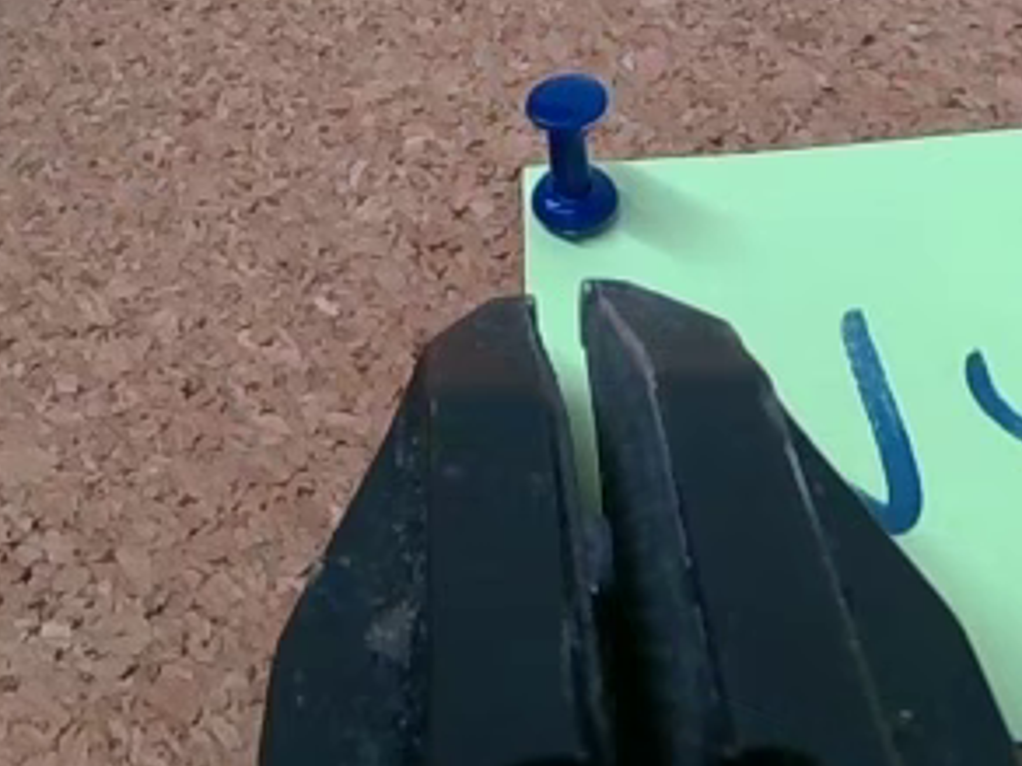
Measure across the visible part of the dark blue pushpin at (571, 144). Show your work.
True span: about 1.5 cm
Opposite edges: (566, 74), (578, 238)
Apparent span = sqrt((578 - 566)^2 + (238 - 74)^2) = 164 px
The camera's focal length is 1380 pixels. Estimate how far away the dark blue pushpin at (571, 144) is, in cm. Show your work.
Depth = focal length * true span / apparent span = 1380 * 1.5 / 164 = 12.6 cm
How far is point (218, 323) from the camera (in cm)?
12.1
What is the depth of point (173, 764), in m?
0.095
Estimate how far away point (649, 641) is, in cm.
7.2
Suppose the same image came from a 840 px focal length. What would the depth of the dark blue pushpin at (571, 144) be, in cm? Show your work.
Depth = focal length * true span / apparent span = 840 * 1.5 / 164 = 7.7 cm
